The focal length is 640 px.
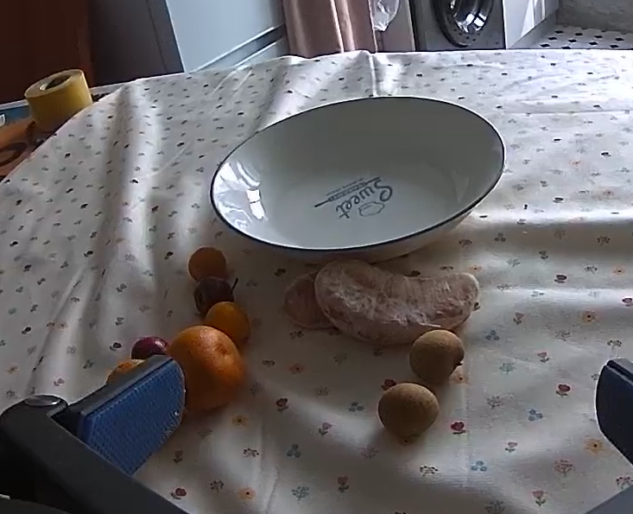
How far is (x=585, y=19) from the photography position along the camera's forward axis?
264.4 cm

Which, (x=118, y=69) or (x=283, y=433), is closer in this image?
(x=283, y=433)

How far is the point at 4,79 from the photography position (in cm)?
124.3

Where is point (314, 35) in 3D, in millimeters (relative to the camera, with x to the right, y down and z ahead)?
(-10, -515, 1447)

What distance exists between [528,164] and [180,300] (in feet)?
0.887

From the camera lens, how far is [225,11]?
127.7cm

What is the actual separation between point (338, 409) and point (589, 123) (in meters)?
0.336

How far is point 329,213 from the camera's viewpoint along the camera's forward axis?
0.451m

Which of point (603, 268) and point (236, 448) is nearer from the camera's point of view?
point (236, 448)

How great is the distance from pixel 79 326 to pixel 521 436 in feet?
0.937

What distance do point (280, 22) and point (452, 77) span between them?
0.890m

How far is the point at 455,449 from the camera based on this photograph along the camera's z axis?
0.283m

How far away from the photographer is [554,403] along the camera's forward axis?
0.960ft

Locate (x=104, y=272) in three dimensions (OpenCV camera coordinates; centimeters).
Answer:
(-15.2, 1.3, 44.4)

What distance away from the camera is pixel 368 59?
686 mm

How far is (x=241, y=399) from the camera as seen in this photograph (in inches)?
13.19

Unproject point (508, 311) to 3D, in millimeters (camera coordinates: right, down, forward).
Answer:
(106, 31, 346)

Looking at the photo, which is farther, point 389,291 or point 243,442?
point 389,291

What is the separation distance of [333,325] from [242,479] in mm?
104

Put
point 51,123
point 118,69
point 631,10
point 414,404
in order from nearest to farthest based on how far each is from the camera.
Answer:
point 414,404
point 51,123
point 118,69
point 631,10

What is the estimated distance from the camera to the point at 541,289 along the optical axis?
0.358 meters

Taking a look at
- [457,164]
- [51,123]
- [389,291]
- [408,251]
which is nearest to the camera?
[389,291]

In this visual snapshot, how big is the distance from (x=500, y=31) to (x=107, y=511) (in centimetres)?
241.8
